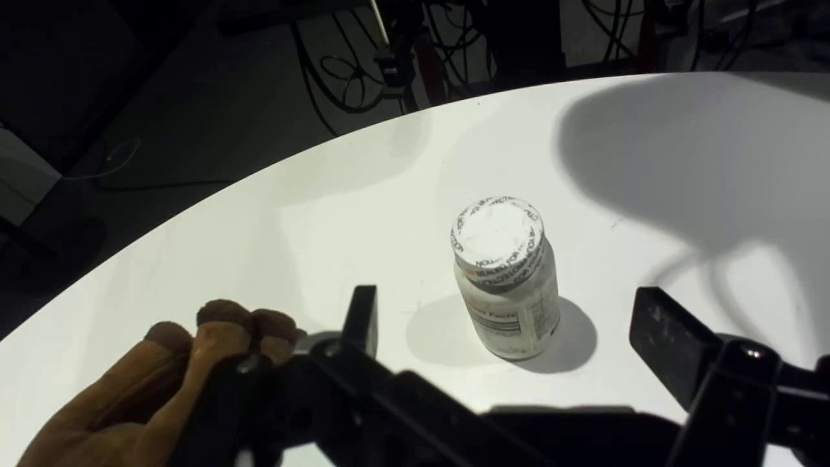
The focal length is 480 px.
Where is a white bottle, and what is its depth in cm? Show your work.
Position in the image: (509, 301)
Edges: (460, 293), (555, 263)
Size in the image = sqrt((555 - 460)**2 + (293 - 263)**2) = 100 px
Real size ~ 4.4 cm
Depth = focal length * real size / size in the image = 480 * 4.4 / 100 = 21.1 cm
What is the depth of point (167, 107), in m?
2.140
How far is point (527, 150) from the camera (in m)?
0.354
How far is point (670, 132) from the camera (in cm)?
32.4
